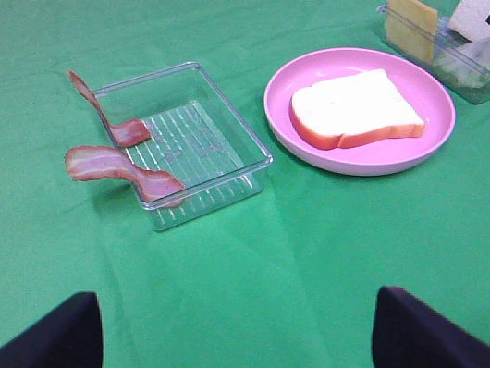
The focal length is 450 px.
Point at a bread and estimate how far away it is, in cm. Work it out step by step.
Location: (355, 110)
Endpoints: (291, 120), (406, 101)
Size in the image = √((406 - 291)² + (120 - 101)²) = 117 px
Physical size ≈ 13.1 cm
Distance = focal length · physical size / size in the image = 450 · 13.1 / 117 = 50.4 cm
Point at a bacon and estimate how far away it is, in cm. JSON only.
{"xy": [86, 162], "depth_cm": 40.5}
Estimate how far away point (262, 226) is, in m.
0.44
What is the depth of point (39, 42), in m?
0.67
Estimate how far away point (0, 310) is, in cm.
39.0
